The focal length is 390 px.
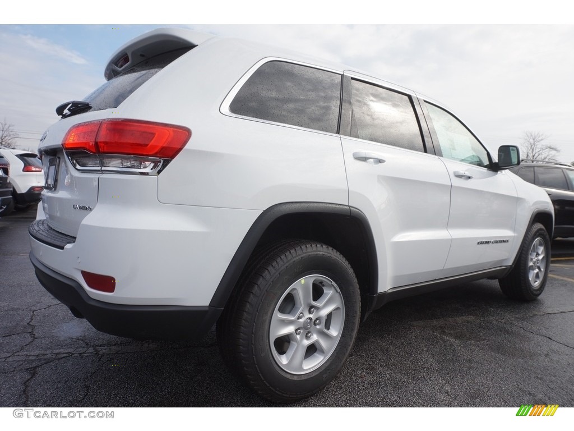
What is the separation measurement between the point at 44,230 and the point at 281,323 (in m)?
1.37

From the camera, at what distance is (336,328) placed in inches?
83.1

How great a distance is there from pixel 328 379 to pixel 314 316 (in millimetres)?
347

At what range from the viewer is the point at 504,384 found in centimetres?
222

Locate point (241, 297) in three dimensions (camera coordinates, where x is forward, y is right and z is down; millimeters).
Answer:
(1770, -204, 370)

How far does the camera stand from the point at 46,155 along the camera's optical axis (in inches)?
89.0

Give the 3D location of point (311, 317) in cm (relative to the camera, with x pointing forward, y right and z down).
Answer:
(200, 12, 52)

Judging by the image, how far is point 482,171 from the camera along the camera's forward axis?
324 cm

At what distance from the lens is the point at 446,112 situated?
3236mm

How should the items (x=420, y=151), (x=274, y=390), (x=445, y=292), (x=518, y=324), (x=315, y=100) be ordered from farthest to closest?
(x=445, y=292) → (x=518, y=324) → (x=420, y=151) → (x=315, y=100) → (x=274, y=390)

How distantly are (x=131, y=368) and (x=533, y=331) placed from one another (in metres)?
2.98

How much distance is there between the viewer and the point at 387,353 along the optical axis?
2582 mm

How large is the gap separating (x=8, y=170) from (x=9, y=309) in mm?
4762

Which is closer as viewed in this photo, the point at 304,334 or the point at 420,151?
the point at 304,334

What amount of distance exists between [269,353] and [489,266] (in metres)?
2.41

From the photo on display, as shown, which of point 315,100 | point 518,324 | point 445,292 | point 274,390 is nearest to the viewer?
point 274,390

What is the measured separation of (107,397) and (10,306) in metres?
1.95

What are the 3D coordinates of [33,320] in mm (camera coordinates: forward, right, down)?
(2982, -1929, 795)

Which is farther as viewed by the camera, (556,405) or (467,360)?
(467,360)

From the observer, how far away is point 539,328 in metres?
3.18

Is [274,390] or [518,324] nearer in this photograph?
[274,390]

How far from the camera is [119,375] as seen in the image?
85.9 inches

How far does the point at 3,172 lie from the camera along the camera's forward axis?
659 cm
